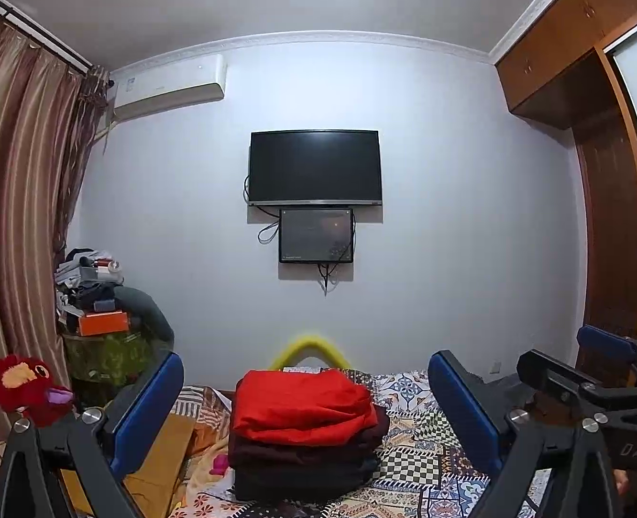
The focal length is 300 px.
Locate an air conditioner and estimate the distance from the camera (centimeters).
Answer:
[168,87], 148.1 centimeters

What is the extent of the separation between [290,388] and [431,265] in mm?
1346

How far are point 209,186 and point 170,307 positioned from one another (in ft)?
2.494

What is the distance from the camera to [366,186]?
154.7 cm

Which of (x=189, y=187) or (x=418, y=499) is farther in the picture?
(x=189, y=187)

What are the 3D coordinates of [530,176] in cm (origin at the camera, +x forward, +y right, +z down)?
(163.6, 150.2, -59.7)

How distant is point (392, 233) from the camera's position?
1618 millimetres

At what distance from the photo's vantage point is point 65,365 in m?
1.064

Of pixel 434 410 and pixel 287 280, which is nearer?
pixel 434 410

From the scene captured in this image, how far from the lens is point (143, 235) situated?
5.254 feet

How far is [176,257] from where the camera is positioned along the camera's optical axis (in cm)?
160.6

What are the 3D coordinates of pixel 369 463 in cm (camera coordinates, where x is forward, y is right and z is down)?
(42.0, 9.4, 35.4)

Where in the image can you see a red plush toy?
(25, 389)

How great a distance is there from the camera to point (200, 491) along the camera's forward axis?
1.376 ft

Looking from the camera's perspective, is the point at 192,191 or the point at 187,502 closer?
the point at 187,502

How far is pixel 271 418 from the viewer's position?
398 mm

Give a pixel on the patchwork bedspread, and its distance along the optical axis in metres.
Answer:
(401, 512), 0.360 metres

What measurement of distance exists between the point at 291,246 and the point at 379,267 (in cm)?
50.0

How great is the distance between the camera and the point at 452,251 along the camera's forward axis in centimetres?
162.2

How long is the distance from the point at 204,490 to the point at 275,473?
0.637 ft
